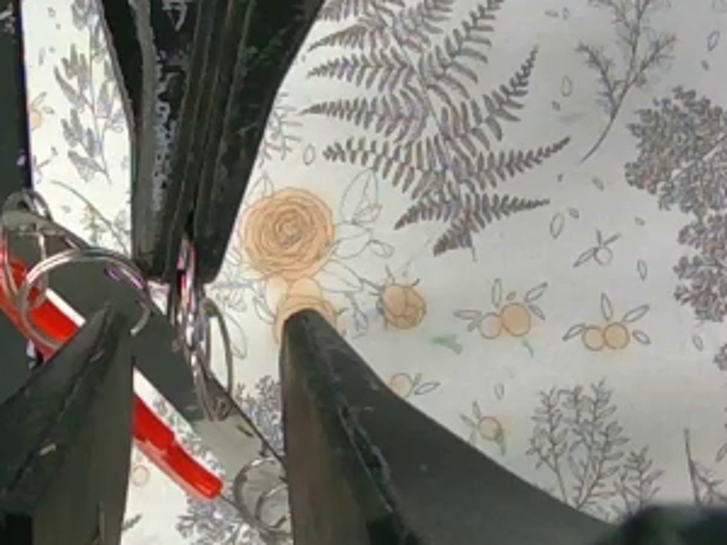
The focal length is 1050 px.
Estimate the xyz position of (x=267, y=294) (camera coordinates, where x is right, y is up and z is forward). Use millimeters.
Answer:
(-41, -9, 436)

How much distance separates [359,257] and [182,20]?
27.9 cm

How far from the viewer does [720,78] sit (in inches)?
17.09

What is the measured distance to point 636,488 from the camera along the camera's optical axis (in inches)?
15.70

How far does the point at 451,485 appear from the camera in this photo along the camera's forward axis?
8.8cm

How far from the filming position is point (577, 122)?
0.438m

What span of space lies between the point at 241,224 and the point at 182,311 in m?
0.262

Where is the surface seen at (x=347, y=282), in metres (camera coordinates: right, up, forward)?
(-0.008, -0.004, 0.433)

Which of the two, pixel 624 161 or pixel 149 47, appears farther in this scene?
pixel 624 161

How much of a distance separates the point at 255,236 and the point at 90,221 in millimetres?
77

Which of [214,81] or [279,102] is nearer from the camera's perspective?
[214,81]

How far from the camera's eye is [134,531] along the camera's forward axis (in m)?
0.419

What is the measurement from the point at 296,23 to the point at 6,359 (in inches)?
12.84

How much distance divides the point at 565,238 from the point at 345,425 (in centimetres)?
33.6

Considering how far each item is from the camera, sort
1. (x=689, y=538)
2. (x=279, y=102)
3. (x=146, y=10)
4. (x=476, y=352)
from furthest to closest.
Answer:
(x=279, y=102) → (x=476, y=352) → (x=146, y=10) → (x=689, y=538)

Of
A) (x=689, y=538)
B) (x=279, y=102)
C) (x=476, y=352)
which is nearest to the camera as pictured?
(x=689, y=538)

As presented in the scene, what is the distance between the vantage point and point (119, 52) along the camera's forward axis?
193mm

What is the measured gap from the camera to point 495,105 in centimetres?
44.5

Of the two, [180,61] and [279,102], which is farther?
[279,102]

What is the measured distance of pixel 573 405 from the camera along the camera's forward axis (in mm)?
409

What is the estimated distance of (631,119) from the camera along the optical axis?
0.435 m

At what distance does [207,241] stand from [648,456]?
265 mm

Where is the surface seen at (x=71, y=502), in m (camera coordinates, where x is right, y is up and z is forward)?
(-0.025, -0.020, 0.089)
